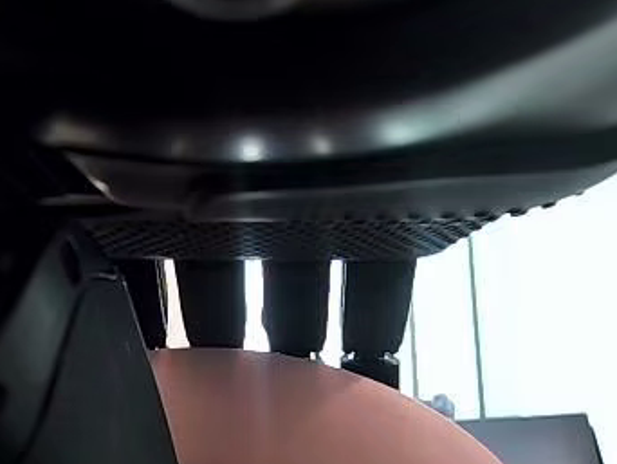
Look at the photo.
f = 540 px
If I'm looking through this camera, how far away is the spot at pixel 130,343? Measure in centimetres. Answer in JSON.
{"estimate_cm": 6.4}
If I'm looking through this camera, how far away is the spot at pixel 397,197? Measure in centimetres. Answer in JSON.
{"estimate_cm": 6.4}
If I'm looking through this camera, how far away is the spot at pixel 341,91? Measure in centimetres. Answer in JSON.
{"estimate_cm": 5.3}
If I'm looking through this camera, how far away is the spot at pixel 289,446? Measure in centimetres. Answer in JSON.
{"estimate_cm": 9.7}
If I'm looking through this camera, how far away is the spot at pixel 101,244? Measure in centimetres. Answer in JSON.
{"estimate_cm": 7.2}
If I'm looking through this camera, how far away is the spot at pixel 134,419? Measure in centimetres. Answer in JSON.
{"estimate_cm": 6.2}
